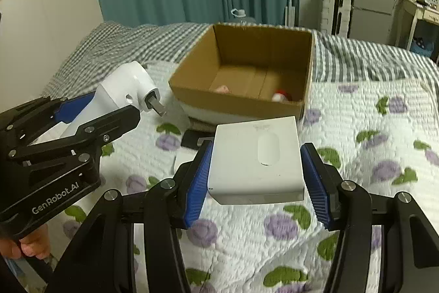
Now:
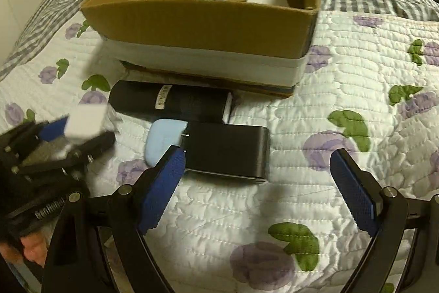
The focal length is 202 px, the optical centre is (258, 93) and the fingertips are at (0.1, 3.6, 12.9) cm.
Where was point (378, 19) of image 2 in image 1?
[356, 85]
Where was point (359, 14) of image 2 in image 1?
[342, 84]
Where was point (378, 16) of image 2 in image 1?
[356, 83]
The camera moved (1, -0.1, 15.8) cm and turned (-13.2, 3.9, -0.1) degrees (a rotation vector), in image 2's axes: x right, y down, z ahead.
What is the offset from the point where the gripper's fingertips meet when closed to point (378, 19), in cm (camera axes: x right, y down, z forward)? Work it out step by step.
Match in image 1: (356, 85)
Lens distortion: too large to triangulate
Estimated depth ~ 24.1 cm
Right of the camera ~ 17.5 cm
Down from the camera ~ -10.8 cm
Offset = (right, down, depth) - fingertips = (17.5, -10.8, 24.1) - (0.1, 3.6, 12.9) = (17.4, -14.4, 11.2) cm
Between the fingers? no
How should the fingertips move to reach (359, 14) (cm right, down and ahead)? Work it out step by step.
Match in image 1: (342, 84)
Lens distortion: too large to triangulate
Estimated depth ~ 25.2 cm
Right of the camera ~ 14.7 cm
Down from the camera ~ -11.5 cm
Offset = (right, down, depth) - fingertips = (14.7, -11.5, 25.2) - (0.1, 3.6, 12.9) = (14.6, -15.1, 12.3) cm
Between the fingers? no
